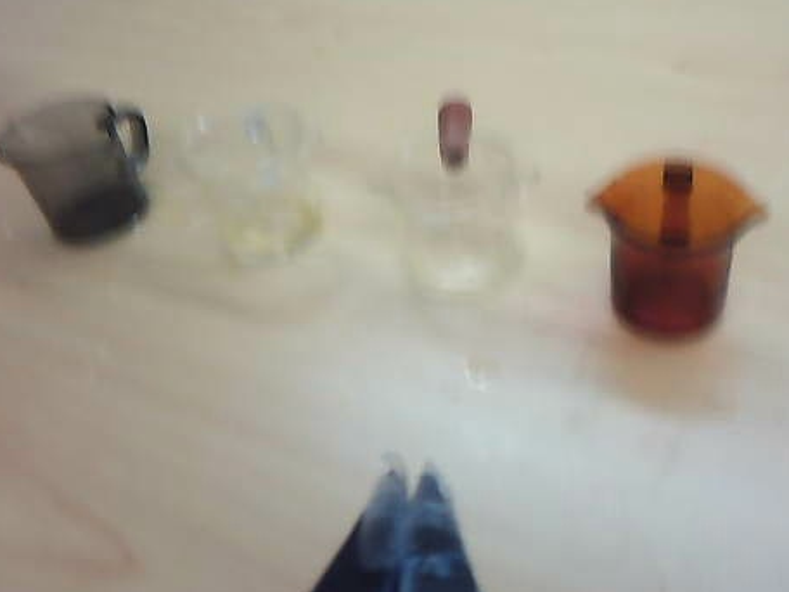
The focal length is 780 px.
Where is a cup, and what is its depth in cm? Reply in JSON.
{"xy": [80, 151], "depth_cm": 39.3}
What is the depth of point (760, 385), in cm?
32.0
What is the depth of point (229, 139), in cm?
47.7
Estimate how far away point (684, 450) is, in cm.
30.0
